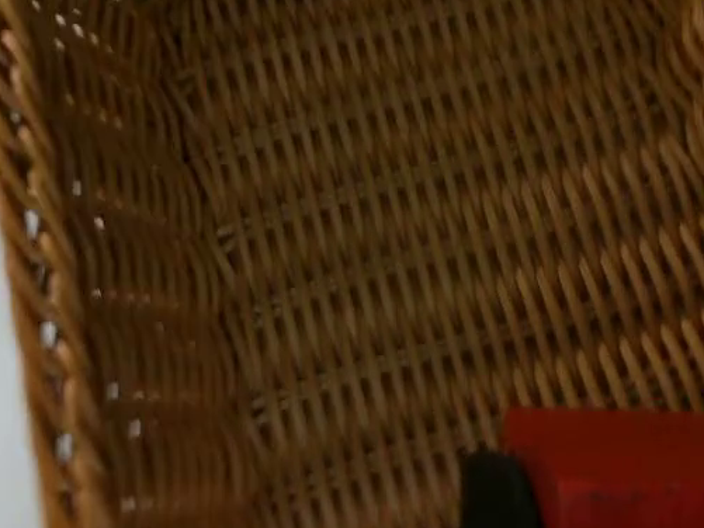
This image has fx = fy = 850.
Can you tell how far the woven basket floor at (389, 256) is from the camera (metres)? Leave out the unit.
0.229

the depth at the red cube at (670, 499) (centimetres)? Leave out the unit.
9.1

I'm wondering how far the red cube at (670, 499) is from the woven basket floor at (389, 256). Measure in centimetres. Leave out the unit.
14.3

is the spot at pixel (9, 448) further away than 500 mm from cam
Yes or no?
No.

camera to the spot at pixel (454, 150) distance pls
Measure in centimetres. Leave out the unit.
23.6

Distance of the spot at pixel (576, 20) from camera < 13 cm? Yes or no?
No.

